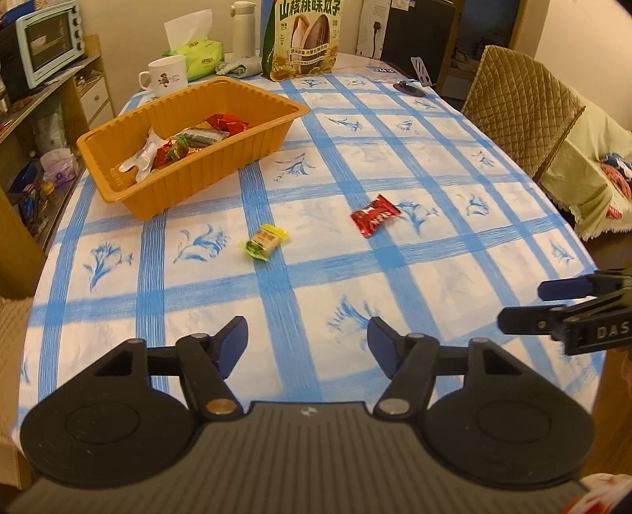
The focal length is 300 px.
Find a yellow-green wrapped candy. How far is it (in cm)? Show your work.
Pixel: (264, 242)
Edges: (256, 232), (274, 249)
Size in the image = sqrt((274 - 256)^2 + (249 - 232)^2) = 25 px
Physical size: about 2.5 cm
Depth = focal length * physical size / size in the image = 300 * 2.5 / 25 = 30.0 cm
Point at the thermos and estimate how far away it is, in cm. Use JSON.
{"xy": [243, 31], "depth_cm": 64.8}
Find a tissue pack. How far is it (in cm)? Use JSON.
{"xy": [197, 55], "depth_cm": 56.4}
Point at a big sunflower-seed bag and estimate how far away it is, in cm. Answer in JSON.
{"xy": [301, 38], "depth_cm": 53.6}
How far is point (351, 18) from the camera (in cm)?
105.2
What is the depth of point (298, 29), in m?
0.515
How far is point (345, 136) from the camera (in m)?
0.443
